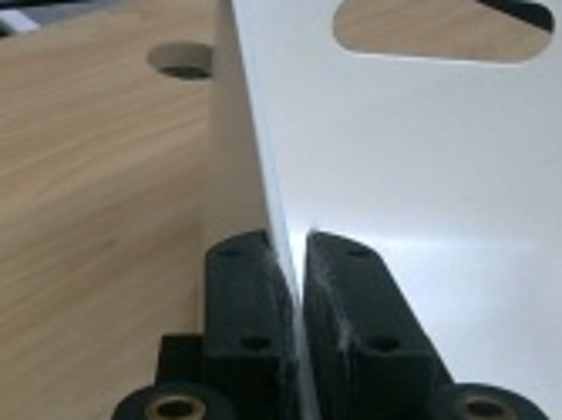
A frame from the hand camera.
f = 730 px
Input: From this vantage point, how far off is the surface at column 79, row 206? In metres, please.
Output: 0.328
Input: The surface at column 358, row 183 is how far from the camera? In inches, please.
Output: 11.8
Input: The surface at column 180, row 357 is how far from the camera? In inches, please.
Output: 3.4
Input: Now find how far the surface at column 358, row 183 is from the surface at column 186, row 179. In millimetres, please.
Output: 95
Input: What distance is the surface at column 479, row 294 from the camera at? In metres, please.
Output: 0.300
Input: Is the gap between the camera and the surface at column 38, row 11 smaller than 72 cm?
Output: nope
